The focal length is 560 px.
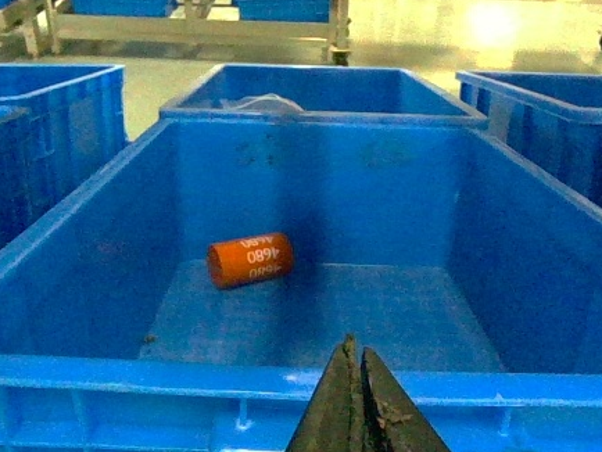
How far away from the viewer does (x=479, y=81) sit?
2.980 ft

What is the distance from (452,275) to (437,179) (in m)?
0.102

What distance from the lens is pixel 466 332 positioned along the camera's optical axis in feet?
1.660

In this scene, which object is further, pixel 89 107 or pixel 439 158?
pixel 89 107

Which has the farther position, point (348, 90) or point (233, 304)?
point (348, 90)

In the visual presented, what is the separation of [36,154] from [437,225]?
1.584ft

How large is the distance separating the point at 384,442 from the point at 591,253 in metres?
0.296

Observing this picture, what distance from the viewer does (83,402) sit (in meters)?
0.173

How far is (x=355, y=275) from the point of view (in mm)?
596

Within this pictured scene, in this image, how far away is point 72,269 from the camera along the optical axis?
308 millimetres

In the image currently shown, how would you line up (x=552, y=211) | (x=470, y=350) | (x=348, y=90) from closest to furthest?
(x=552, y=211), (x=470, y=350), (x=348, y=90)

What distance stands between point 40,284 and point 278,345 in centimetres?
25.2

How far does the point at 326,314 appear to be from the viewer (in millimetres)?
531

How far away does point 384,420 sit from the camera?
0.077 m

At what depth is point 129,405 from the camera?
0.177m

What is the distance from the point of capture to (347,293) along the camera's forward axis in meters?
0.564

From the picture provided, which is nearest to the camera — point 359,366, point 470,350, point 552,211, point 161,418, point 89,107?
point 359,366

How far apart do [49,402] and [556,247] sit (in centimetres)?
31.6

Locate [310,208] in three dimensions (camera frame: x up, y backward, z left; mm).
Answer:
(18, -593, -9)

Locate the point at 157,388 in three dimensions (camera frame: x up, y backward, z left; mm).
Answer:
(-49, -166, 43)

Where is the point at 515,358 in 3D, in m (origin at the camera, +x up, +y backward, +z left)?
(-0.100, -0.424, -0.162)

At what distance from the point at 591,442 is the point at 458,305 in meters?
0.367

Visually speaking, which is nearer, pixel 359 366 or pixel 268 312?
pixel 359 366
